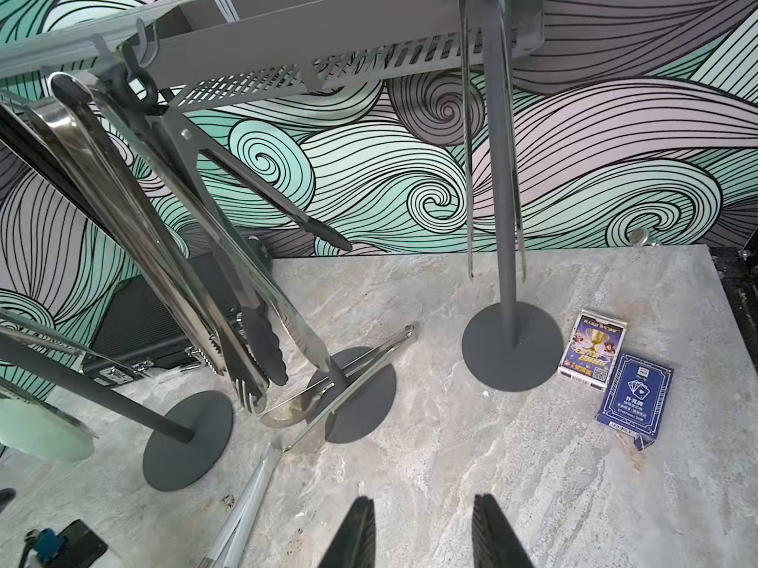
<question>Does the blue box at pixel 640,379 appear on the left or right relative to the tool tip?</question>
<answer>right</answer>
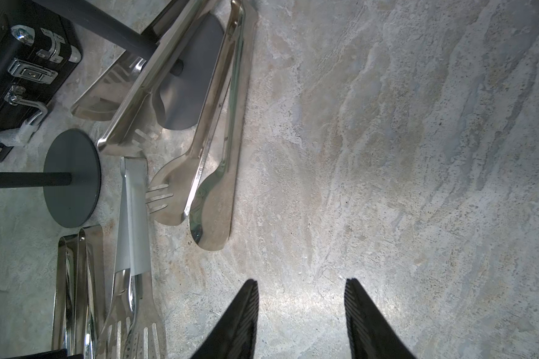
<question>Does the slotted utensil at pixel 145,341 appear on the left or right relative to the tool tip?</question>
<answer>left</answer>
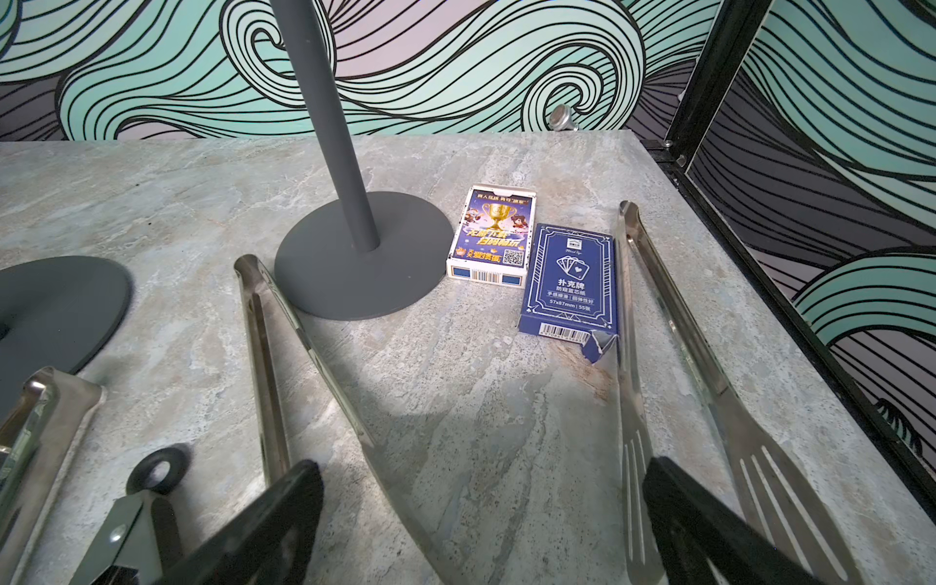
<question>Does the slotted utensil at pixel 632,470 appear on the left or right relative to the tool tip?</question>
<answer>right</answer>
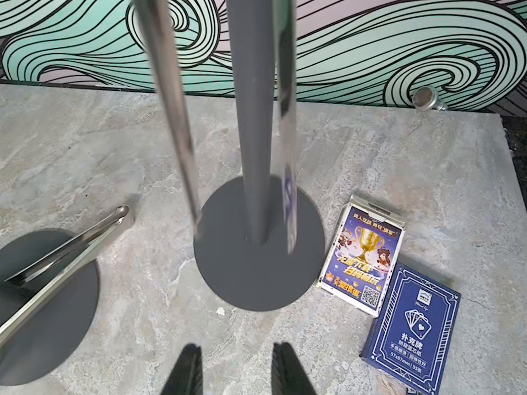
<question>Does the blue box at pixel 410,334 appear on the left or right relative to the tool tip?</question>
<answer>right</answer>
